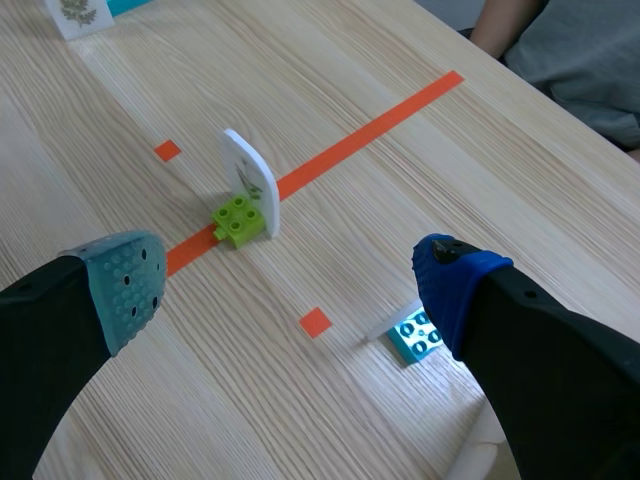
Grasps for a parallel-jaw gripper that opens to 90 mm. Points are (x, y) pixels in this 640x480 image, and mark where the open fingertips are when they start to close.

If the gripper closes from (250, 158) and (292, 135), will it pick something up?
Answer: No

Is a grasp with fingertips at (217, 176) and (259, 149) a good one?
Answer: Yes

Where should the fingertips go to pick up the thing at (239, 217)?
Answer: [[227, 190], [266, 152]]

